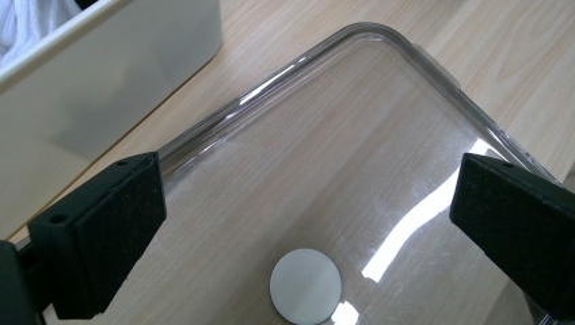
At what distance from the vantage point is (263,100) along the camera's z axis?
17.6 centimetres

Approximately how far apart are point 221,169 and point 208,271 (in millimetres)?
53

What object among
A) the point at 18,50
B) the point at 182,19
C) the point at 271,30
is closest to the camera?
the point at 18,50

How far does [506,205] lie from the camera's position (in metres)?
0.07

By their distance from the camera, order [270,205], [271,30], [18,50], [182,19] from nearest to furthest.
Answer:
[18,50] < [182,19] < [270,205] < [271,30]

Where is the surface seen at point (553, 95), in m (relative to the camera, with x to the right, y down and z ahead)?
(0.177, -0.044, 0.192)

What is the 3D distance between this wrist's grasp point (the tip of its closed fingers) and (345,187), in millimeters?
55

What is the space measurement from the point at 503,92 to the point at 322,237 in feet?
0.51

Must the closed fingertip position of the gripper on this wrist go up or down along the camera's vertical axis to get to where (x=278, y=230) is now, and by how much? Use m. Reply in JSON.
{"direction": "down", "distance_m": 0.029}

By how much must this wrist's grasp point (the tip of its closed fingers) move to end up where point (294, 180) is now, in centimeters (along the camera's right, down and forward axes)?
(-0.6, 0.4, 4.9)

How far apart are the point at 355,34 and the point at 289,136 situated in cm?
8.7

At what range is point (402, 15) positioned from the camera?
205 mm

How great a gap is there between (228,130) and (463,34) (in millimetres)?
176

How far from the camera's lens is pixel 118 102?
0.454 feet

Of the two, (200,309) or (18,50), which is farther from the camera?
(200,309)

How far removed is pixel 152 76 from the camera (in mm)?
145

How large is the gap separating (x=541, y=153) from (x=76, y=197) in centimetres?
23.2

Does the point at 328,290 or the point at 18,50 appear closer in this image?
the point at 18,50

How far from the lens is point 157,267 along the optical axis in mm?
144

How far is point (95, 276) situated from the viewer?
0.06 meters

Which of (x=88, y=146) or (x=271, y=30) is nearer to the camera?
(x=88, y=146)

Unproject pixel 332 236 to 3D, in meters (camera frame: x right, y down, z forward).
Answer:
(0.025, 0.039, 0.153)

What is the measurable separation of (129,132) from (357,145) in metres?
0.13

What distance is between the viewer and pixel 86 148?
0.467ft

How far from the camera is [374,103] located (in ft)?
0.59

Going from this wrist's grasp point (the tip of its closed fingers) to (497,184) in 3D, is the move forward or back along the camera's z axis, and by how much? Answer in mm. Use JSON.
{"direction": "back", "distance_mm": 37}

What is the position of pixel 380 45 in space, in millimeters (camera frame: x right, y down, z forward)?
(63, -78, 195)
